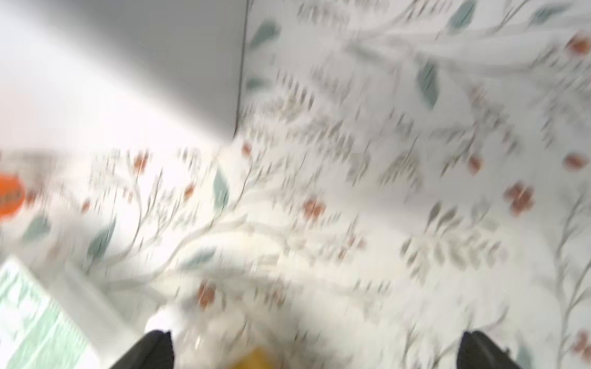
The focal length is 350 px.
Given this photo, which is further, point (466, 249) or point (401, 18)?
point (401, 18)

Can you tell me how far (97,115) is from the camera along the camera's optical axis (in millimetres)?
193

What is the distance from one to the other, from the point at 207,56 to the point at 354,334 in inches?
7.11

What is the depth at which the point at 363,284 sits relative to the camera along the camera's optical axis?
0.223 meters

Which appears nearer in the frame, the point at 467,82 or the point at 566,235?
the point at 566,235

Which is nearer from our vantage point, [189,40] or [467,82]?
[189,40]

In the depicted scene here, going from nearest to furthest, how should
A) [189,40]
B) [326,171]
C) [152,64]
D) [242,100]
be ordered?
1. [152,64]
2. [189,40]
3. [326,171]
4. [242,100]

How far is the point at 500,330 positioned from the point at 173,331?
201 millimetres

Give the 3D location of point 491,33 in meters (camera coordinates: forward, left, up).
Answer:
(0.227, -0.135, 0.097)

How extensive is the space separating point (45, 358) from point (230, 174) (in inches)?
5.63

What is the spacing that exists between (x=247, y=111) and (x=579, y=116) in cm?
21.9

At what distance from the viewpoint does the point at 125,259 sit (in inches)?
10.42

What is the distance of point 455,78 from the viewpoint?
0.751 feet

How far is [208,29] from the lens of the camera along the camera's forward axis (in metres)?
0.214

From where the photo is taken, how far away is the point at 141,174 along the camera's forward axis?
274mm

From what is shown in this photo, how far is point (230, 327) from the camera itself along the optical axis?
0.238m

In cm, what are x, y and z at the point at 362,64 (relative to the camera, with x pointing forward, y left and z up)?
(24.6, -4.8, 8.1)

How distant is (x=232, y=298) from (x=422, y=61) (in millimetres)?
198

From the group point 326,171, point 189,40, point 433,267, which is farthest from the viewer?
point 326,171

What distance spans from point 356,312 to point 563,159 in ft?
0.503

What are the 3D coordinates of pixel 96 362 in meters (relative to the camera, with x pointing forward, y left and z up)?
(0.211, 0.108, -0.090)

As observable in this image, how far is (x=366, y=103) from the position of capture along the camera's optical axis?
241mm

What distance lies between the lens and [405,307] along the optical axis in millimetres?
215
